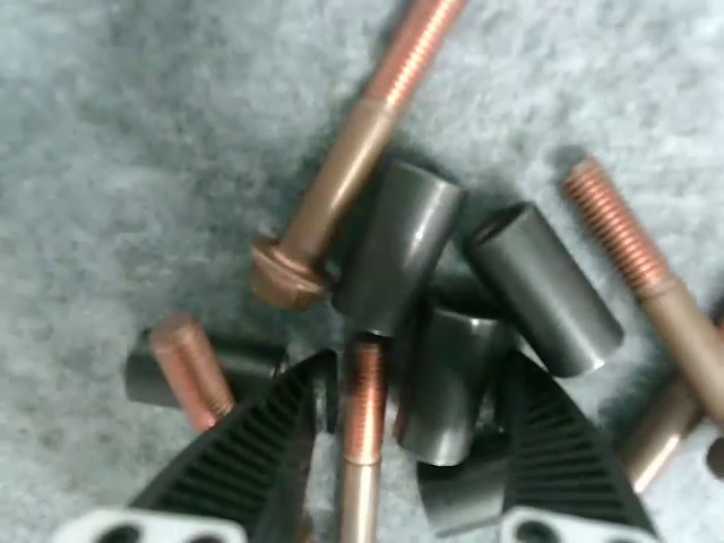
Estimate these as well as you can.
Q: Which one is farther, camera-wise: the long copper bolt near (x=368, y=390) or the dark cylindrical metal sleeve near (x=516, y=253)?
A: Depth comparison of the long copper bolt near (x=368, y=390) and the dark cylindrical metal sleeve near (x=516, y=253): the farther is the long copper bolt.
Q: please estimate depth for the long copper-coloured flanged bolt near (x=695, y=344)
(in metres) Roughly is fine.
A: The long copper-coloured flanged bolt near (x=695, y=344) is at a depth of 0.11 m.
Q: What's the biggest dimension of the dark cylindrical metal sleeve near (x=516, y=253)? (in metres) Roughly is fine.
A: The estimated length of the dark cylindrical metal sleeve near (x=516, y=253) is 0.04 m.
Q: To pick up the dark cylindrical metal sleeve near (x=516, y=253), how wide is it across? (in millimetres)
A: The true width of the dark cylindrical metal sleeve near (x=516, y=253) is 17 mm.
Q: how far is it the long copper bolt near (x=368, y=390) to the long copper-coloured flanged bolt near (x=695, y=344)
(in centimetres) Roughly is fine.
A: distance from the long copper bolt near (x=368, y=390) to the long copper-coloured flanged bolt near (x=695, y=344) is roughly 7 cm
